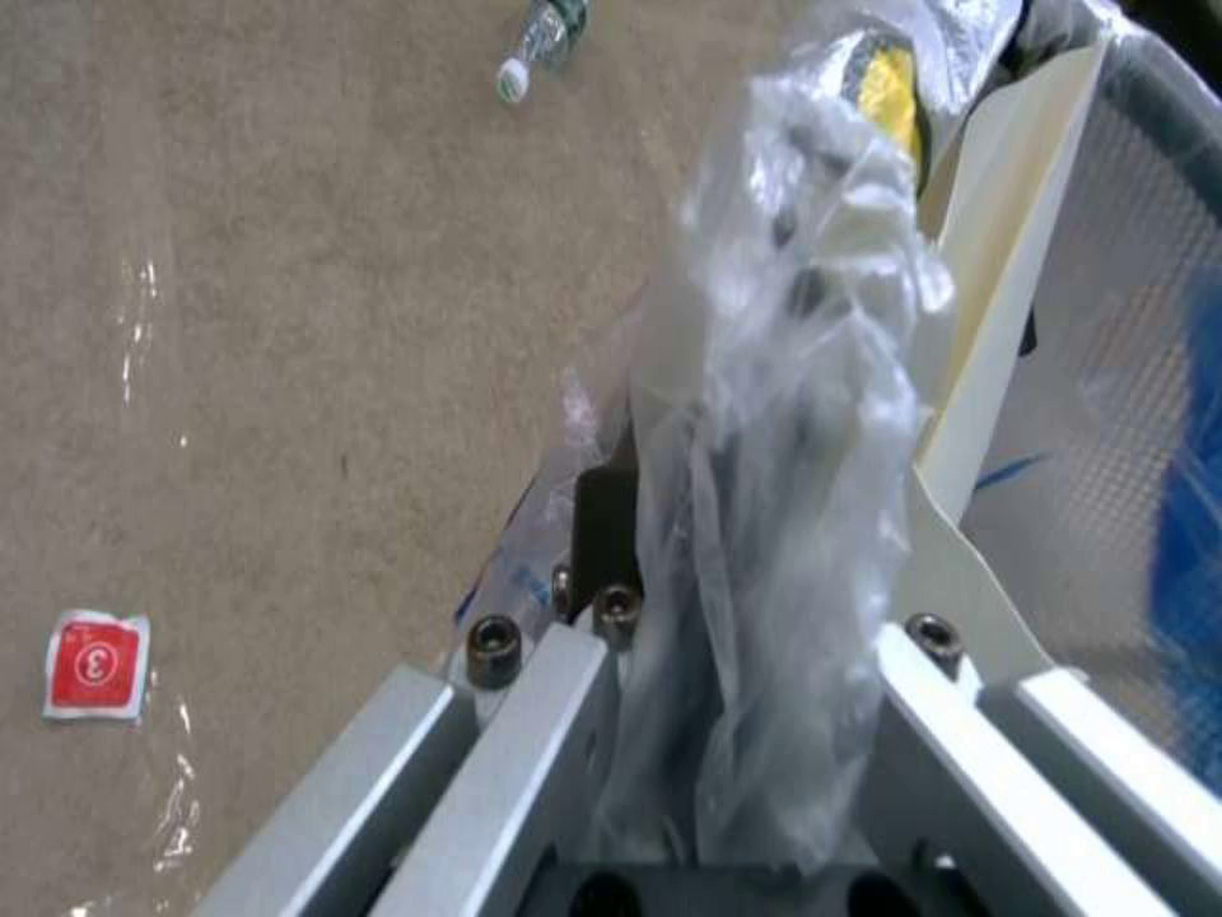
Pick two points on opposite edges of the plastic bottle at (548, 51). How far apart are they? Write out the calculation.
Physical size ≈ 5.5 cm
Edge pixels: (521, 38), (566, 60)
Size in pixels = sqrt((566 - 521)^2 + (60 - 38)^2) = 50 px
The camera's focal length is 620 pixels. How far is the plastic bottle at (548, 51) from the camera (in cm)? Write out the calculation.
Depth = focal length * physical size / size in pixels = 620 * 5.5 / 50 = 68.2 cm
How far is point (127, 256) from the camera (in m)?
0.480
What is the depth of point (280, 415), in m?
0.483
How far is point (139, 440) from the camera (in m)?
0.438
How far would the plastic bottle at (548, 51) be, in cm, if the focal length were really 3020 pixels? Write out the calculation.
Depth = focal length * physical size / size in pixels = 3020 * 5.5 / 50 = 332.2 cm
